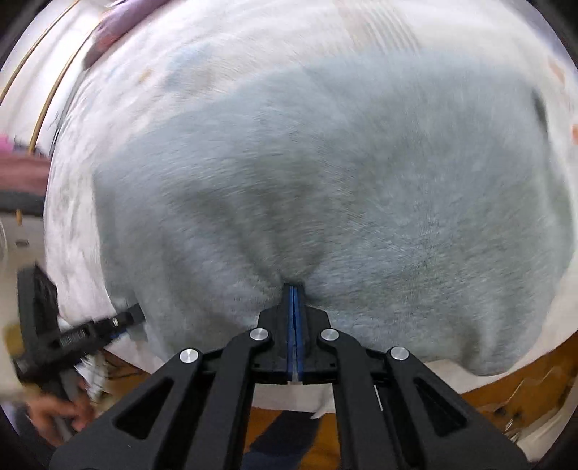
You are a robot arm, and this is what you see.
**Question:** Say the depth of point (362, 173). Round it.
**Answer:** 13 centimetres

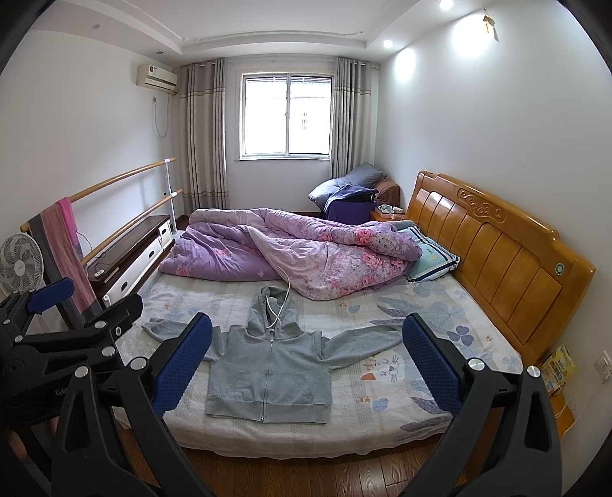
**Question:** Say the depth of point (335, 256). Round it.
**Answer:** 132 centimetres

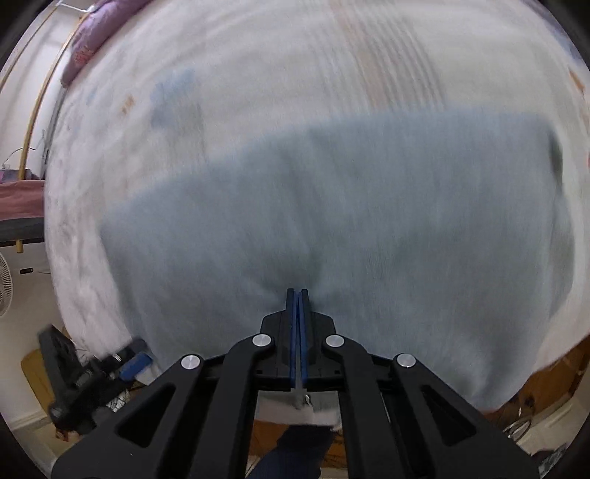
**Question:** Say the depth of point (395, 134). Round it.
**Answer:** 14 centimetres

